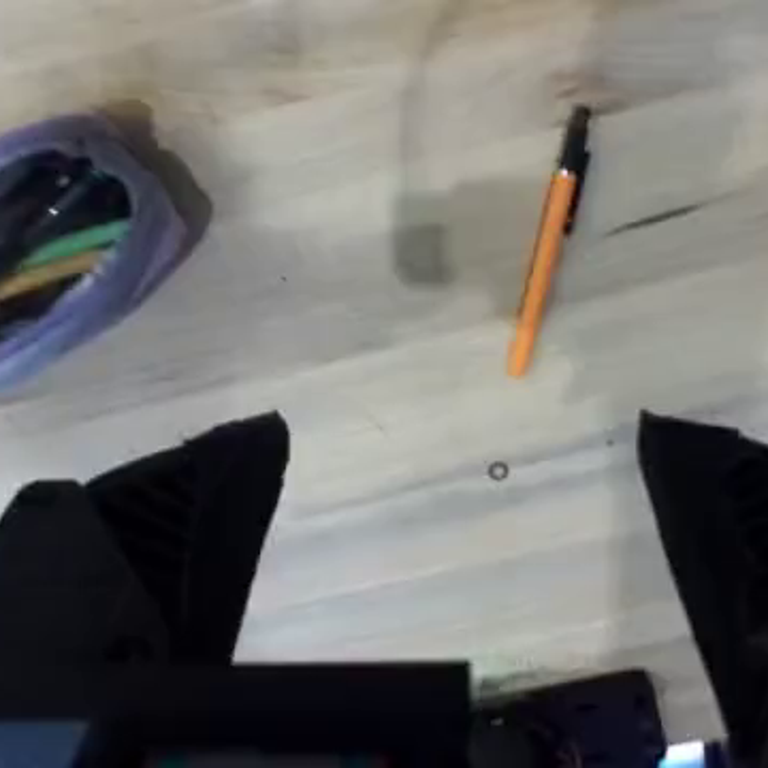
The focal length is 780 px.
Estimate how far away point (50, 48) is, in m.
0.392
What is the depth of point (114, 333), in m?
0.435
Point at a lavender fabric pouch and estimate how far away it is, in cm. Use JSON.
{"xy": [13, 252], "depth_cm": 38.5}
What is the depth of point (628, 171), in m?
0.402
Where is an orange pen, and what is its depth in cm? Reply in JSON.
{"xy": [568, 178], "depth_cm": 39.6}
